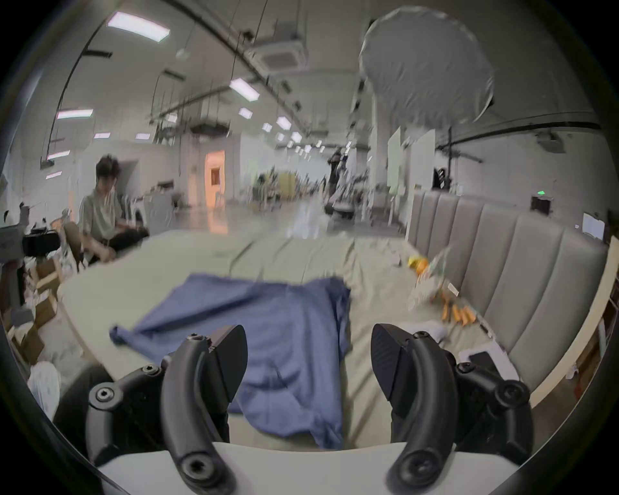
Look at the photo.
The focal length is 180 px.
Operator: Measure how much further back the spot at pixel column 375, row 226 is relative to the spot at pixel column 419, row 241. [feet] Roughly is fine.
Robot: 9 feet
Operator: How far from the camera would you say the spot at pixel column 306, row 137 is in feet? Roughly is fine.
Robot: 23 feet
Operator: Camera distance of the spot at pixel column 373, row 147 in feet? Roughly is fine.
Robot: 18 feet
Operator: quick check: the spot at pixel column 168, row 228 or the spot at pixel column 343, row 250 closer to cam?
Robot: The spot at pixel column 343, row 250
Operator: Give me the direct distance from the spot at pixel column 322, row 338 to the spot at pixel column 343, row 250. [feet] Roughly is fine.
Robot: 2 feet
Operator: How far from the spot at pixel column 419, row 241 is the spot at pixel column 306, row 137 in feet? Roughly is fine.
Robot: 26 feet
Operator: Check: the spot at pixel column 322, row 338 nearer than 0.7 feet to camera? (Y/N)
Robot: N
